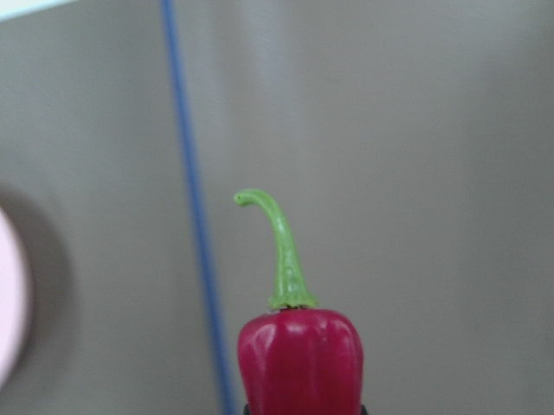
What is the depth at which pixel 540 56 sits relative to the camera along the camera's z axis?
0.895 feet

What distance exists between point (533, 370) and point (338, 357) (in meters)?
0.22

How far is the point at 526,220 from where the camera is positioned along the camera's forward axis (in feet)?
0.87

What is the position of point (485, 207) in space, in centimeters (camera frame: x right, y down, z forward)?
(14.0, -0.1, 27.1)

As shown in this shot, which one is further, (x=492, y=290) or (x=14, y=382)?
(x=14, y=382)

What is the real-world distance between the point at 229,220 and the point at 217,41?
141 mm

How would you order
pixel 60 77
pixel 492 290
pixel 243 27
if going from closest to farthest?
pixel 492 290 → pixel 243 27 → pixel 60 77

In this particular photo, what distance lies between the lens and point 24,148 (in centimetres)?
33.1

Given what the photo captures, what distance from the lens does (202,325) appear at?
11.60 inches

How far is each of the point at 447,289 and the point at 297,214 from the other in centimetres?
11.4

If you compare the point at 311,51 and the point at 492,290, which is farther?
the point at 311,51

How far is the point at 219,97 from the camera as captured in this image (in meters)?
0.31

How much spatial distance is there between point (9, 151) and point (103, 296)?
148mm

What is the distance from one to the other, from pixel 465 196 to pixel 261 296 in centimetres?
15.7

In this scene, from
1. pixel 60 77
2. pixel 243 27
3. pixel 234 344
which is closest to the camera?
pixel 234 344

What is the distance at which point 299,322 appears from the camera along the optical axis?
11.3 cm

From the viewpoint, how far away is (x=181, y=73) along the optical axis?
31.6cm

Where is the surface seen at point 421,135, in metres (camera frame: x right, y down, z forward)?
(0.101, -0.052, 0.282)

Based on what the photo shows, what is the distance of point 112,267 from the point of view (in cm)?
30.8

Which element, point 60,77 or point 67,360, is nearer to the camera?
point 67,360

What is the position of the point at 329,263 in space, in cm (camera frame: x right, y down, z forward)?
(3.7, 3.8, 28.2)

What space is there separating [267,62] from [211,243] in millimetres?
142

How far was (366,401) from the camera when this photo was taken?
27.1cm
